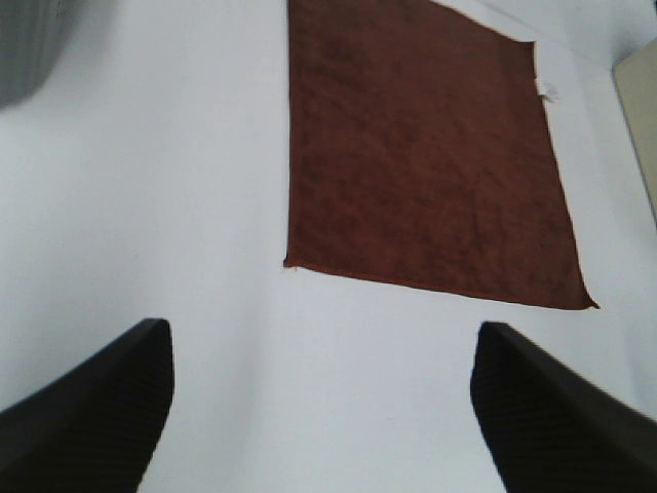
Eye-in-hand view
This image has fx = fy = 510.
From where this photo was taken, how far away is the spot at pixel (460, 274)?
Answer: 17.2 inches
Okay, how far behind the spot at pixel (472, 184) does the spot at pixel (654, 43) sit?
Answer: 7.8 inches
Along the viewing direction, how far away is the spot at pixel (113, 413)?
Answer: 3.5 inches
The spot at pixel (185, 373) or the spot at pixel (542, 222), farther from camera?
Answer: the spot at pixel (542, 222)
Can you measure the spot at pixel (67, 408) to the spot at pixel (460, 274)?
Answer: 15.4 inches
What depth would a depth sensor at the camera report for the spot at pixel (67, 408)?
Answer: 3.1 inches
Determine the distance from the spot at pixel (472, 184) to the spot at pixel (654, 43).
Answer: 16.2 inches
